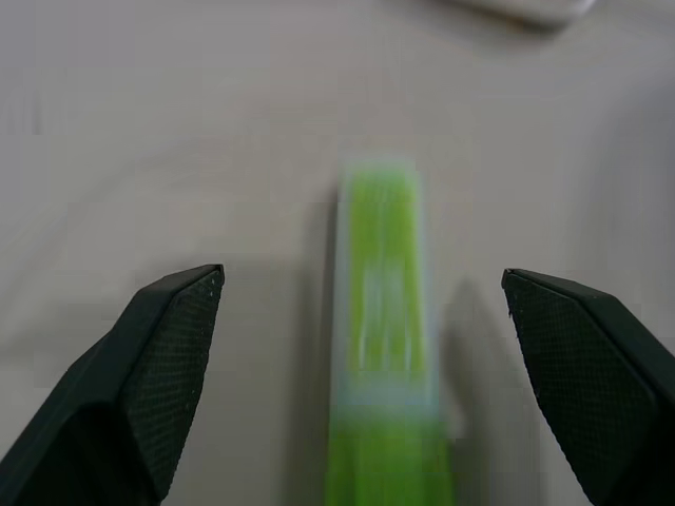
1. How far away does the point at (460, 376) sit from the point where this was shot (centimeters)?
~10 centimeters
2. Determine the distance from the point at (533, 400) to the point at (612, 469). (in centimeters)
~4 centimeters
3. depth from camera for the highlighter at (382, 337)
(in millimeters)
~94 millimeters
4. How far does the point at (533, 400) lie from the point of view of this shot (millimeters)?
~98 millimeters
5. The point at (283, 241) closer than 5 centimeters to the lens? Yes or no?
no
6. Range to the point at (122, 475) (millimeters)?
~62 millimeters
